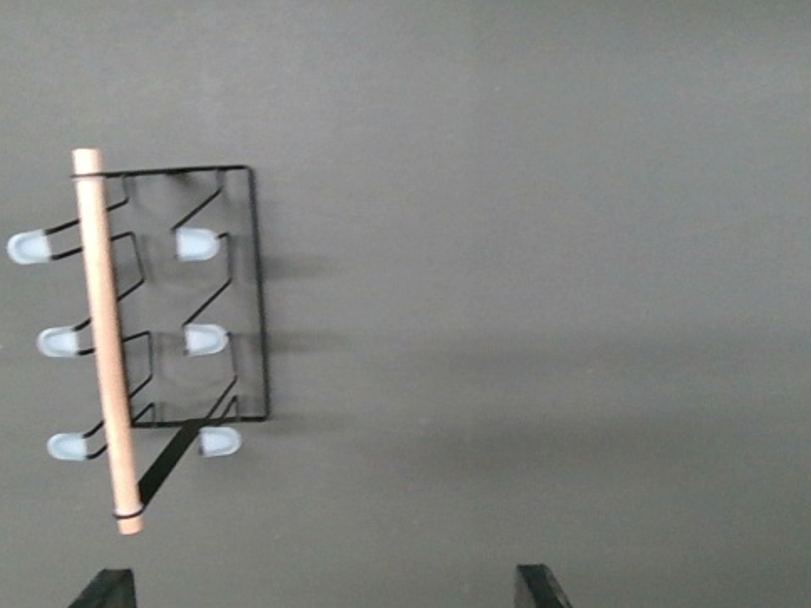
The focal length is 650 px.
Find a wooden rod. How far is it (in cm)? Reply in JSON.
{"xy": [86, 159], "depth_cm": 37.4}
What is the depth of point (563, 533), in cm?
63.0
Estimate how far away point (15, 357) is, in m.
0.586
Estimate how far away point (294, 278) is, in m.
0.566
